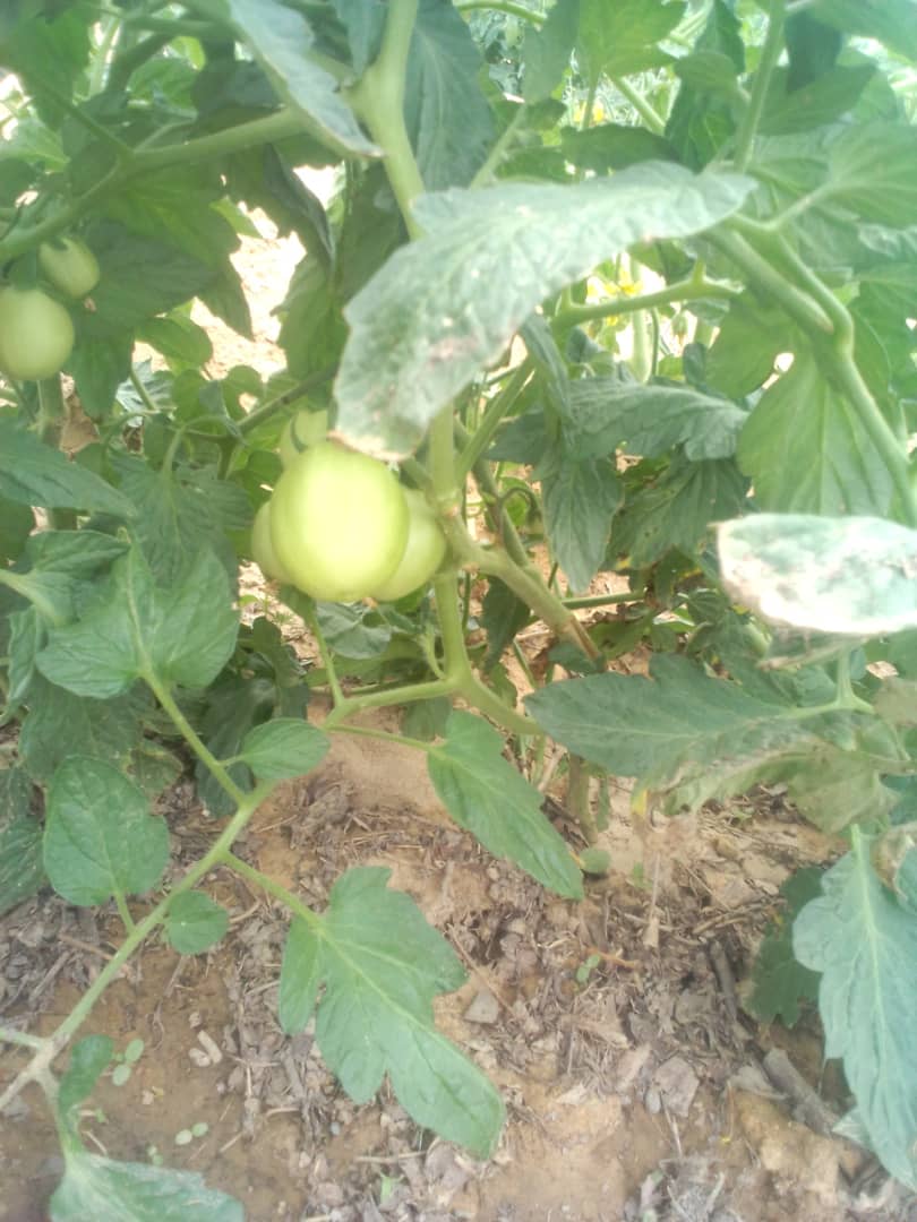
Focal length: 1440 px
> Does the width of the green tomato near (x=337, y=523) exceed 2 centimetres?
yes
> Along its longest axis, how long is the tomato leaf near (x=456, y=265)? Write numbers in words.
twelve centimetres
